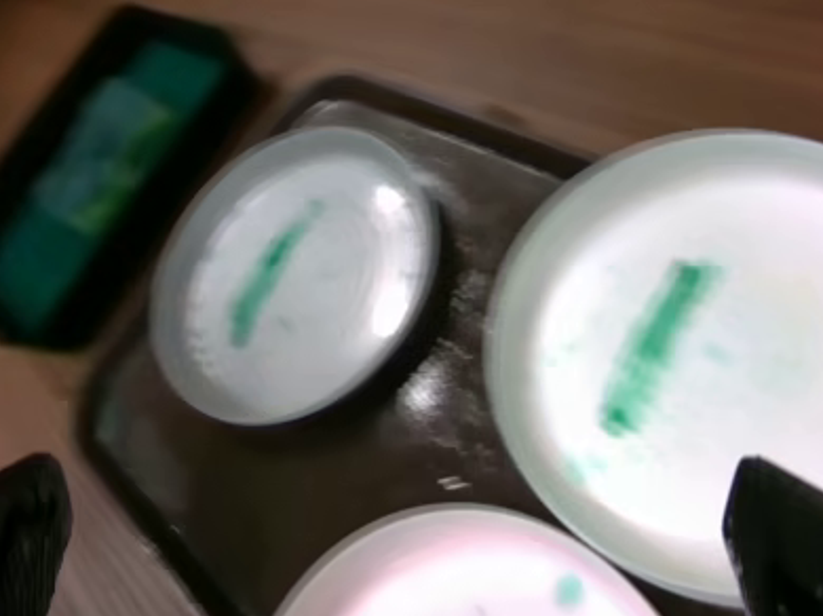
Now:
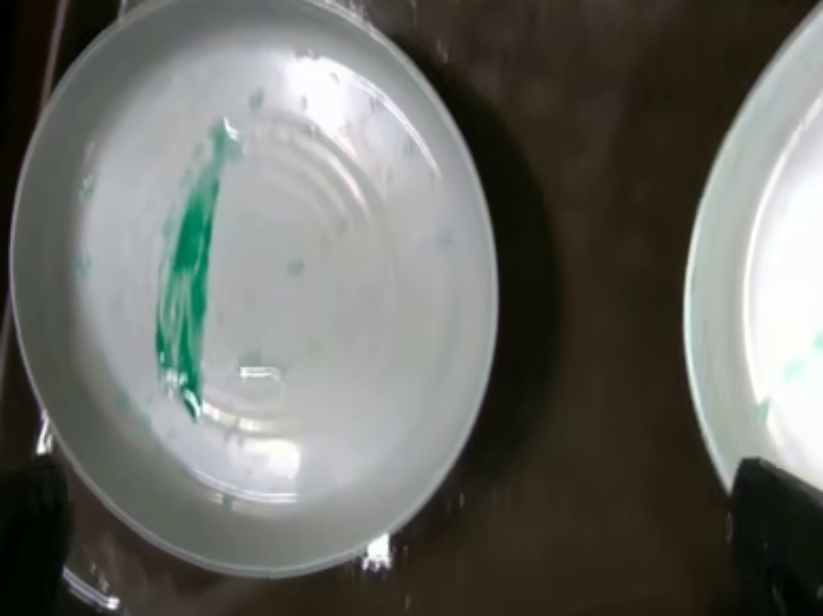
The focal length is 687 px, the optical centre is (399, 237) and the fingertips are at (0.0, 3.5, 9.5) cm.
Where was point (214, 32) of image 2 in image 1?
[335, 153]
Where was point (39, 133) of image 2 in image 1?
[226, 179]
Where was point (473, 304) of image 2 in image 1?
[407, 308]
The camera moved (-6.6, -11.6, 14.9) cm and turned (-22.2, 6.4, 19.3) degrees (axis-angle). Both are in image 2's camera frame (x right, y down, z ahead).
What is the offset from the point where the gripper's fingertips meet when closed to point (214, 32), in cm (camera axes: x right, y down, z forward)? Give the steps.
Match in image 1: (335, 153)
Lens distortion: small
With the camera's turn undone = (335, 153) rotated by (22.2, -6.4, -19.3) degrees = (166, -100)
Shift in y = -100 - 32 = -132 px
Pixels from centre = -100 - 237 = -337 px
Depth = (focal length * move down - pixels from centre * move ahead) / shift = (687 * (-11.6) - (-337) * 14.9) / (-132) = (-7969.2 - (-5021.3)) / (-132) = -2947.9 / (-132) = 22.3 cm
Right of the camera = (x - centre x) * depth / focal length = (214 - 399) * 22.3 / 687 = -6.0 cm
Down from the camera = (y - centre y) * depth / focal length = (32 - 237) * 22.3 / 687 = -6.7 cm
Offset = (right, down, depth) - fingertips = (-6.0, -6.7, 22.3) - (0.0, 3.5, 9.5) = (-6.0, -10.2, 12.8) cm
Would the fingertips close on that exact spot? no
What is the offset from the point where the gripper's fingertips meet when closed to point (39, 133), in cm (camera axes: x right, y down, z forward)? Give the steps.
Match in image 1: (226, 179)
Lens distortion: small
With the camera's turn undone = (226, 179) rotated by (22.2, -6.4, -19.3) degrees = (61, -28)
Shift in y = -28 - 133 = -161 px
Pixels from centre = -28 - 237 = -265 px
Depth = (focal length * move down - pixels from centre * move ahead) / shift = (687 * (-11.6) - (-265) * 14.9) / (-161) = (-7969.2 - (-3948.5)) / (-161) = -4020.7 / (-161) = 25.0 cm
Right of the camera = (x - centre x) * depth / focal length = (39 - 399) * 25.0 / 687 = -13.1 cm
Down from the camera = (y - centre y) * depth / focal length = (133 - 237) * 25.0 / 687 = -3.8 cm
Offset = (right, down, depth) - fingertips = (-13.1, -3.8, 25.0) - (0.0, 3.5, 9.5) = (-13.1, -7.3, 15.5) cm
Would the fingertips close on that exact spot? no
